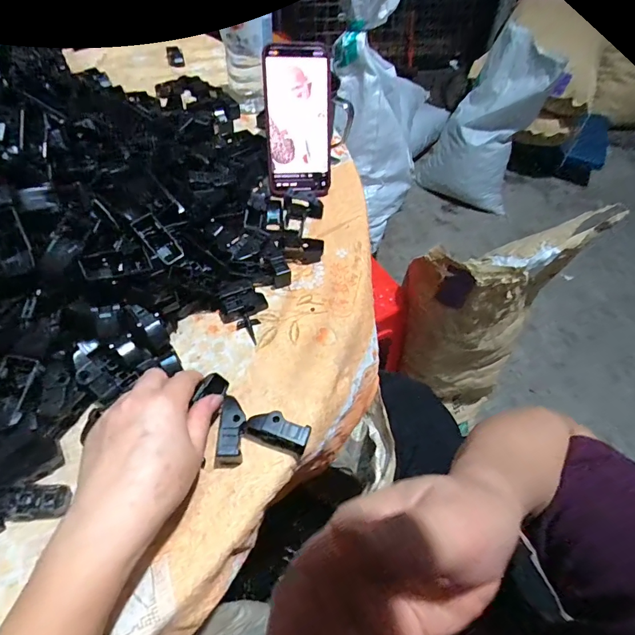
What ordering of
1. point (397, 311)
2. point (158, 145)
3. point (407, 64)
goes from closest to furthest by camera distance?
point (158, 145), point (397, 311), point (407, 64)

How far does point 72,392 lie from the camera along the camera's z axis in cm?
30.5

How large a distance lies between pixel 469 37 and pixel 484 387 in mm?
1282

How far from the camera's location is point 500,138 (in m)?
1.13

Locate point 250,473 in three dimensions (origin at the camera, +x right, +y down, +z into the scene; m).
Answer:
(-0.052, 0.120, 0.309)

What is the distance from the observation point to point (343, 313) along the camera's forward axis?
1.313 ft

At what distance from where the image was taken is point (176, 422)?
0.26 m

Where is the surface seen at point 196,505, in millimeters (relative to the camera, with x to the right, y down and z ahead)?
(-89, 137, 293)

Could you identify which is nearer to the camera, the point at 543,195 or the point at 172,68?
the point at 172,68

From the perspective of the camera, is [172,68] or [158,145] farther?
[172,68]

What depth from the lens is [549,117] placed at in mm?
1132

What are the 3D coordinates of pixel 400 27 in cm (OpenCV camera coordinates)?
(34.7, -121.1, 167.1)

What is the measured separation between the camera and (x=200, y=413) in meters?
0.29

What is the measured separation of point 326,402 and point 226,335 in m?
0.11

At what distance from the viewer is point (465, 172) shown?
4.062ft

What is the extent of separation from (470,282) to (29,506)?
0.60 meters

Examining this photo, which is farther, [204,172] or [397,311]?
[397,311]

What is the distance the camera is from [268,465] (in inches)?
12.34

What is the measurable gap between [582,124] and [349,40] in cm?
64.7

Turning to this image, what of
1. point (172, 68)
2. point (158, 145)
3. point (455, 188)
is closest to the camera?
point (158, 145)

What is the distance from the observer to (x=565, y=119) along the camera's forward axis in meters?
1.06

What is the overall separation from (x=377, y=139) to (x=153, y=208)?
677 mm

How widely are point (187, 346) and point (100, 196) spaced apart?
0.15 meters
